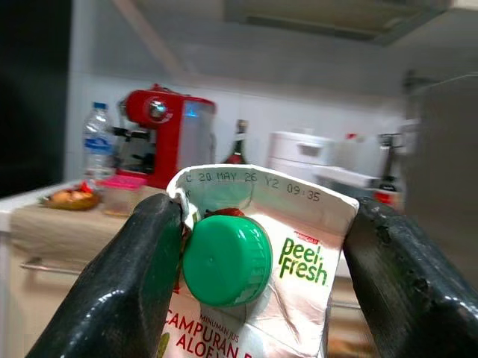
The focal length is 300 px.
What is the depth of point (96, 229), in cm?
50.8
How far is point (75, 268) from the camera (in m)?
0.518
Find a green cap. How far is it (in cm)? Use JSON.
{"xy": [228, 253], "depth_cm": 8.4}
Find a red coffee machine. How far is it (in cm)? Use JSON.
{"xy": [169, 139], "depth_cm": 85.4}
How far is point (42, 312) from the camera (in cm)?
54.2
